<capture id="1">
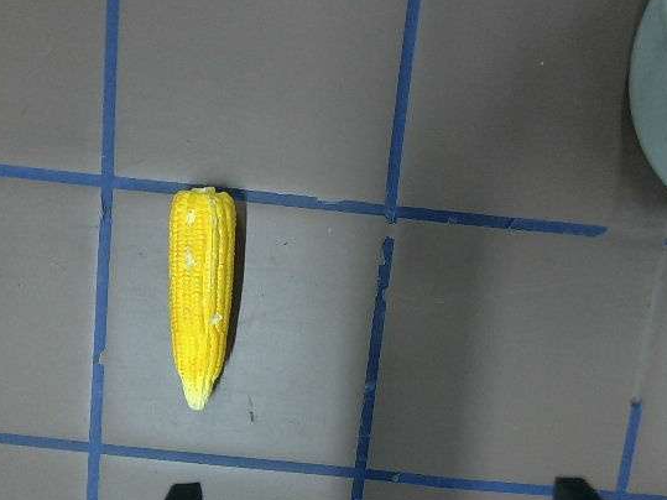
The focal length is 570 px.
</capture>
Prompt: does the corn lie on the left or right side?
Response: left

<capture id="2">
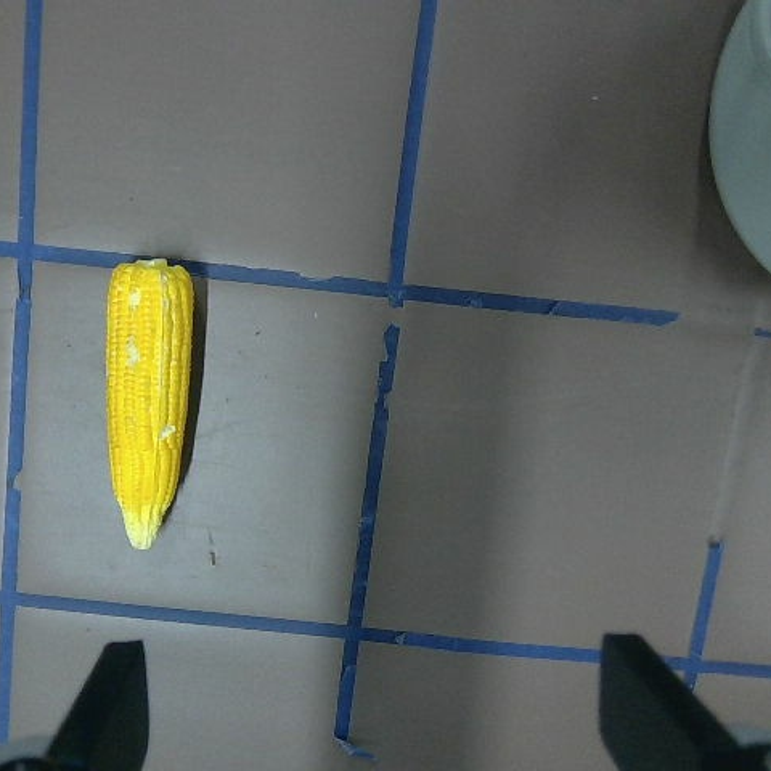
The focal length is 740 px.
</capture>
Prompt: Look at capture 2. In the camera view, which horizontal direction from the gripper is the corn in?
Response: left

